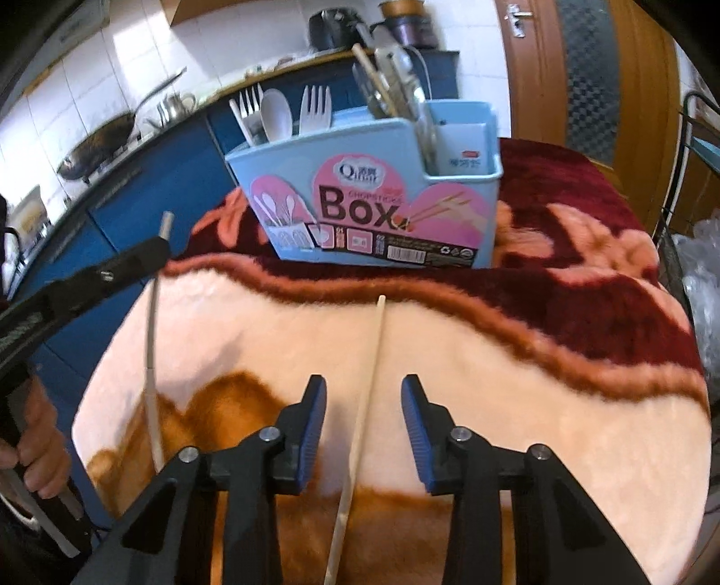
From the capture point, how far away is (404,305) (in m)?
0.170

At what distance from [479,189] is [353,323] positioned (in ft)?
0.364

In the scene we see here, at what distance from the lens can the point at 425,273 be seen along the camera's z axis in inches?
7.33

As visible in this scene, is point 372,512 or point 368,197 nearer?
point 372,512

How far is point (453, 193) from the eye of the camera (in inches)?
5.57

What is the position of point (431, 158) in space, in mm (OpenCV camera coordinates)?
(49, -107, 165)

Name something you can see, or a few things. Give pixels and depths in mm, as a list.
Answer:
- wooden chopstick (367,396): 140 mm
- blanket (518,374): 125 mm
- blue utensil box (374,203): 162 mm

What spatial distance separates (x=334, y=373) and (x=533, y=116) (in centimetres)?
139.1

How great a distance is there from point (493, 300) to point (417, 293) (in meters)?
0.049

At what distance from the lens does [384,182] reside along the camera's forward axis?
0.486 feet

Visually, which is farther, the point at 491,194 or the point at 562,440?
the point at 491,194

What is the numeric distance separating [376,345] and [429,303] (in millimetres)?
42

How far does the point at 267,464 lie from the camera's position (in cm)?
6.9

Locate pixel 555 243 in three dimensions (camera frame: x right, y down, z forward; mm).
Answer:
(163, -58, 185)

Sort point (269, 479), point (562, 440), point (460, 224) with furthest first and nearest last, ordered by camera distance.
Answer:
point (460, 224) → point (562, 440) → point (269, 479)

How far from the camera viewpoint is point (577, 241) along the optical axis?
0.177 metres

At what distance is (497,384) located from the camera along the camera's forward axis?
12.5 cm

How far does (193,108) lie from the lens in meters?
0.707
